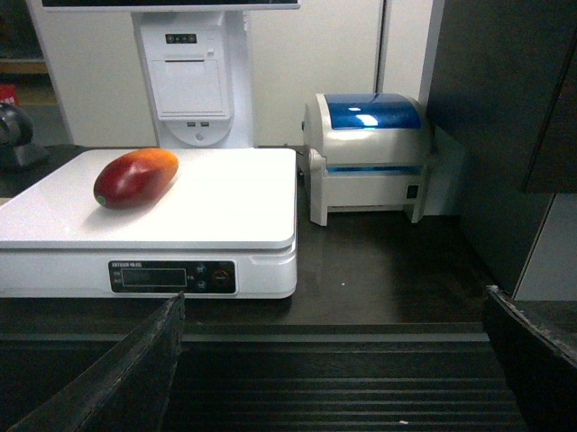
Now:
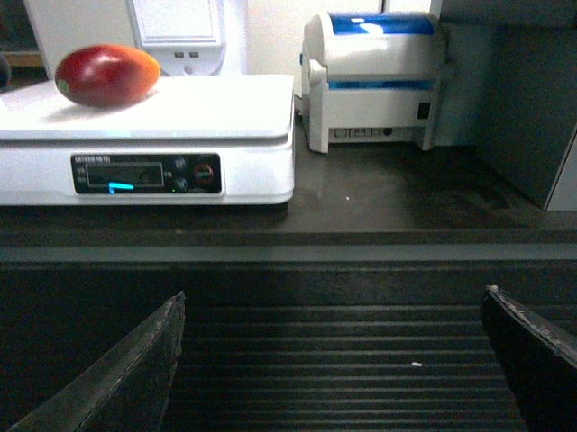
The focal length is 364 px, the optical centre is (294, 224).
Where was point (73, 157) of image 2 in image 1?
[110, 262]
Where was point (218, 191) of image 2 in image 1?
[232, 291]
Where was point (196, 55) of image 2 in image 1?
[207, 124]
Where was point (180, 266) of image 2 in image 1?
[199, 349]
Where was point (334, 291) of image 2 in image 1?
[331, 367]
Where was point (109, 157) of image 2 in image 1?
[141, 263]
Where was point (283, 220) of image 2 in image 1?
[287, 310]
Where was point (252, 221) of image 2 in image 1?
[261, 311]
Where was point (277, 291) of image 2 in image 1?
[281, 368]
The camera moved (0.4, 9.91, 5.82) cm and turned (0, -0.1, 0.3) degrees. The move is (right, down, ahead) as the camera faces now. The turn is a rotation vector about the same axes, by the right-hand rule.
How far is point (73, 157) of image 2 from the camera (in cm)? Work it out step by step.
Same point in image 1: (110, 262)
Lens distortion: small
With the camera's turn undone = (110, 262) rotated by (0, 0.1, -0.3) degrees = (111, 263)
Shift in y = 263 - 157 = 106 px
Pixels from centre = 263 - 224 = 39 px
Depth = (focal length · move down - pixels from centre · move ahead) / shift = (364 · 9.91 - 39 · 5.82) / 106 = (3607.24 - 226.98) / 106 = 3380.26 / 106 = 31.9 cm
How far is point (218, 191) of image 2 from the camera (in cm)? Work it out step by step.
Same point in image 1: (232, 291)
Lens distortion: small
With the camera's turn undone = (232, 291) rotated by (0, 0.1, -0.3) degrees = (233, 291)
Shift in y = 291 - 191 = 100 px
Pixels from centre = 291 - 224 = 67 px
Depth = (focal length · move down - pixels from centre · move ahead) / shift = (364 · 9.91 - 67 · 5.82) / 100 = (3607.24 - 389.94) / 100 = 3217.3 / 100 = 32.2 cm
